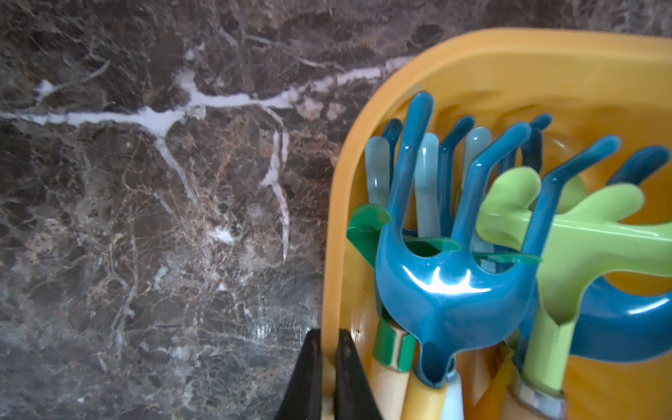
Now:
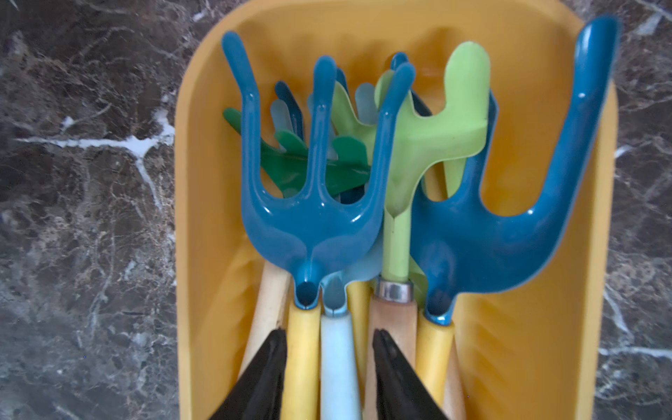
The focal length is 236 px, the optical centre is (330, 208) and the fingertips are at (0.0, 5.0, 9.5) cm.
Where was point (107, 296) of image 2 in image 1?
[133, 310]
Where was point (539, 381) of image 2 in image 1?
out of view
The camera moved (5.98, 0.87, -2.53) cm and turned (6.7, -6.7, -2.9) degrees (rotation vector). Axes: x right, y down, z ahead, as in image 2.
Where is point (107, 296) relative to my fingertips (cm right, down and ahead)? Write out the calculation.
Match in image 1: (133, 310)
Lens distortion: small
With the camera's turn undone = (133, 310) rotated by (-6.7, 6.7, 2.9) degrees = (162, 324)
Parallax in x = 162 - 107 = 55 px
Pixels from centre = 162 - 330 = -168 px
Depth = (focal length × move right - pixels from centre × move ahead) / parallax = (236 × 5.98 - (-168) × (-2.53)) / 55 = (1411.28 - 425.04) / 55 = 986.24 / 55 = 17.9 cm
Right of the camera ≈ -17.0 cm
Down from the camera ≈ 6.3 cm
From the fingertips = (right, down, depth) - fingertips = (-17.0, 6.3, 17.9) - (0.0, 5.0, 9.5) = (-17.0, 1.3, 8.4) cm
Is that point where the fingertips would close? no
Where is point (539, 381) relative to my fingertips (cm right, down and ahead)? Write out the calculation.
Match in image 1: out of view, so can't triangulate
Estimated depth ≈ 9.8 cm
Right of the camera ≈ 8.8 cm
Down from the camera ≈ 6.7 cm
From the fingertips = (right, down, depth) - fingertips = (8.8, 6.7, 9.8) - (0.0, 5.0, 9.5) = (8.8, 1.7, 0.3) cm
Is that point where the fingertips would close? no
